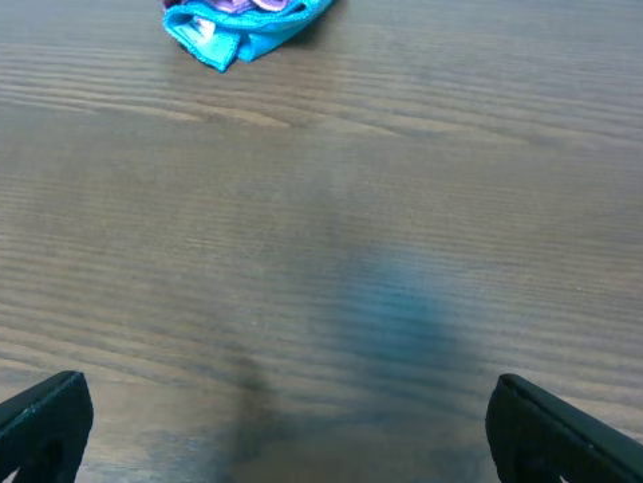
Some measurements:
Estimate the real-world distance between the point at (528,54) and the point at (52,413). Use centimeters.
Roughly 40.0 cm.
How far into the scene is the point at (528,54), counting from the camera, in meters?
Roughly 0.361 m.
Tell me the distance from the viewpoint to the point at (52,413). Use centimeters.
Roughly 7.8 cm.
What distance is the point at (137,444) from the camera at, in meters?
Roughly 0.178 m.
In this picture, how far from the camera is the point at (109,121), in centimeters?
Roughly 29.1 cm.
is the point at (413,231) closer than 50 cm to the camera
Yes.
